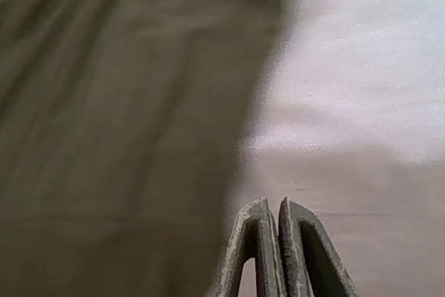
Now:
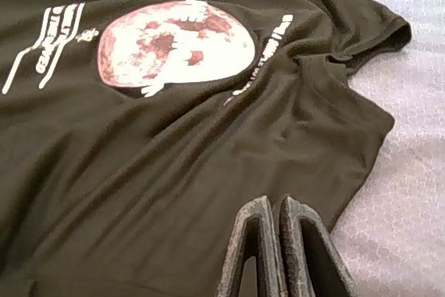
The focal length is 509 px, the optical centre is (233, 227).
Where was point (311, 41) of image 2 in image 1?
out of view
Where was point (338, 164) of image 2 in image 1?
[251, 21]
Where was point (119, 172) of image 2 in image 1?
[1, 90]
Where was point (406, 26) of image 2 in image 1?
out of view
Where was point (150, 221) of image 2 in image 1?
[53, 140]
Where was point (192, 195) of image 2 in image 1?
[94, 98]
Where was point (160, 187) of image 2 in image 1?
[54, 96]
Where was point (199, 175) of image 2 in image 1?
[96, 71]
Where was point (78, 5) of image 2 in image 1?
out of view
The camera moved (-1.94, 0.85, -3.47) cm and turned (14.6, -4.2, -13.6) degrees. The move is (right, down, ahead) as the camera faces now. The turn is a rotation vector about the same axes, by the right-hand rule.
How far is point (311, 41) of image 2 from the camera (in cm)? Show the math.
Match in image 1: out of view, so can't triangulate
Depth ≈ 42.9 cm
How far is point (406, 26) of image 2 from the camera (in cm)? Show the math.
Match in image 1: out of view, so can't triangulate
Depth ≈ 45.6 cm
